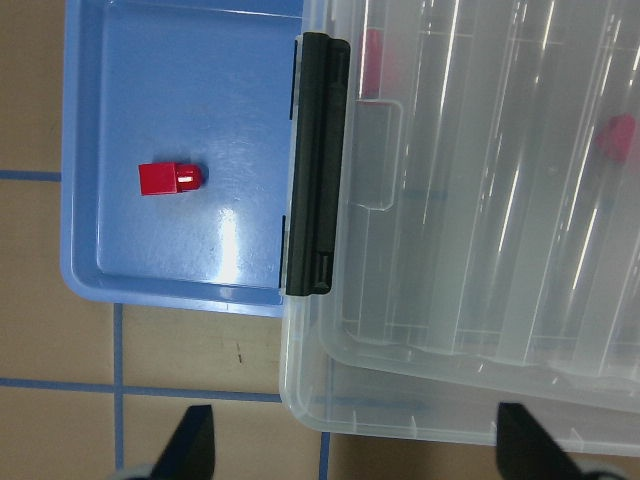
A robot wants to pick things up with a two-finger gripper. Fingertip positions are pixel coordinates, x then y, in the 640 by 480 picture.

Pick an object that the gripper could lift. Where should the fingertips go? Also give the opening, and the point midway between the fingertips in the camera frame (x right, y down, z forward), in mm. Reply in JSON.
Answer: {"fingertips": [[172, 154], [176, 202]], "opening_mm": 51, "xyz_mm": [-157, -64, 486]}

